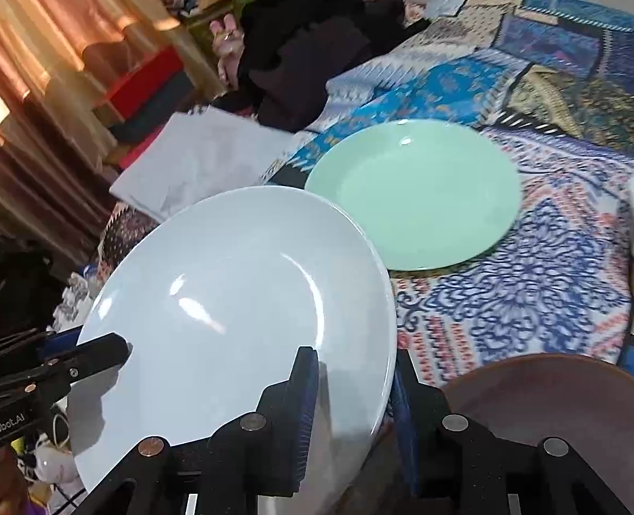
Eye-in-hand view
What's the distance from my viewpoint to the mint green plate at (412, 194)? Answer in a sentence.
It's about 26.8 cm away.

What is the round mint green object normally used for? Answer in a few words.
Serving or eating food

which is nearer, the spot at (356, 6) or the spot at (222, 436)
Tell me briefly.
The spot at (222, 436), I think.

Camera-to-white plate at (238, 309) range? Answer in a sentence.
The camera is 15.4 cm from the white plate at (238, 309).

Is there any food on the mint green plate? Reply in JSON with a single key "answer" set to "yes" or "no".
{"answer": "no"}

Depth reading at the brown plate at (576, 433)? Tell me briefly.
11.2 cm.

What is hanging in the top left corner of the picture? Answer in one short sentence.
It is a shiny brown and gold curtain.

